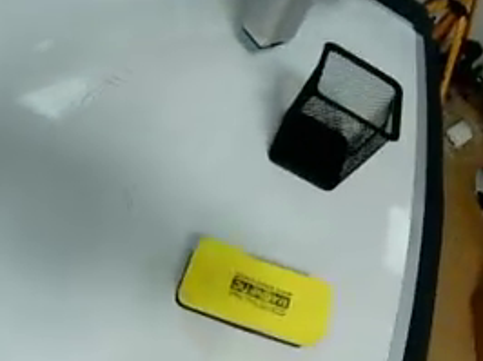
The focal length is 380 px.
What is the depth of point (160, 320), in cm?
26.7
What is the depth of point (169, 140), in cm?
32.5
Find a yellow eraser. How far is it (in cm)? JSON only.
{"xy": [276, 302], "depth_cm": 26.9}
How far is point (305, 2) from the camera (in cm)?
31.5
